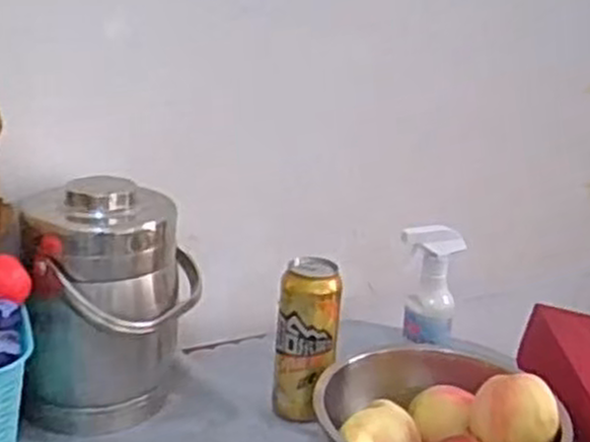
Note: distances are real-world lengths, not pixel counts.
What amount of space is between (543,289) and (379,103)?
0.475 metres

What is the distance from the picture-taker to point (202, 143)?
0.980m

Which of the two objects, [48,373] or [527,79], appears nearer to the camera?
[48,373]

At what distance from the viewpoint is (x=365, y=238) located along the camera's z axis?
1.152m

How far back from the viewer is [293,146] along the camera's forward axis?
3.487ft

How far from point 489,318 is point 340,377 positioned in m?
0.658

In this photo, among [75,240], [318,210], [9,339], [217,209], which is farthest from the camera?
[318,210]

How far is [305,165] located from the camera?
107.6cm

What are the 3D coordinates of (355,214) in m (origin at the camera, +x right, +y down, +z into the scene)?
(0.090, -0.011, 1.138)

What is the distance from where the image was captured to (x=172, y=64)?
3.077 ft

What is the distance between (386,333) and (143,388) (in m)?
0.424

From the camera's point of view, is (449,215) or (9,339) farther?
(449,215)

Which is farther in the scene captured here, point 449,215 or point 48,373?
point 449,215

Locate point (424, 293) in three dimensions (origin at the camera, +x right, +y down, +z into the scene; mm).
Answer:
(159, 87, 952)

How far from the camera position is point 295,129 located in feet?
3.471

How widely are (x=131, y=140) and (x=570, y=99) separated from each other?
2.453ft

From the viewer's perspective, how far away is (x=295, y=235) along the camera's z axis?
1078mm

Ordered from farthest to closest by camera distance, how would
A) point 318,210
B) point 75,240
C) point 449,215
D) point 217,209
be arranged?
point 449,215 > point 318,210 > point 217,209 > point 75,240

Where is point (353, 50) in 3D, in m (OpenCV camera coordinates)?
(0.083, -0.243, 1.087)

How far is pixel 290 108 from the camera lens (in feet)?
3.449

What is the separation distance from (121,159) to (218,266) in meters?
0.189

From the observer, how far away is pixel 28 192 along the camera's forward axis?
2.842 ft

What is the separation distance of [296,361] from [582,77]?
2.448 feet
